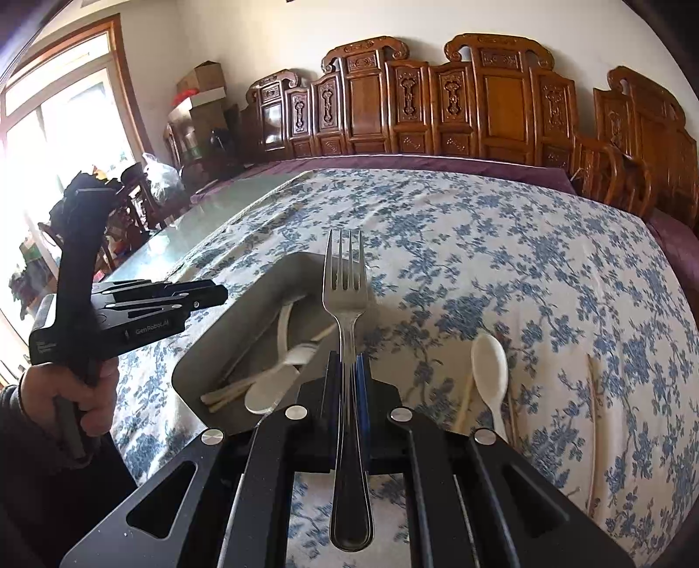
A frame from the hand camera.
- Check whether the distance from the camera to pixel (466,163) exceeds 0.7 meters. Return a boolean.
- True
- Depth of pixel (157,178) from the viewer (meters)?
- 1.466 meters
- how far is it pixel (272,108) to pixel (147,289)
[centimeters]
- 181.2 centimeters
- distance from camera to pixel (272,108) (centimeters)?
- 145.4 centimeters
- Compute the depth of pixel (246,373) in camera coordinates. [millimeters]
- 264 millimeters
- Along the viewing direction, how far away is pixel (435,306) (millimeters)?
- 285 millimeters
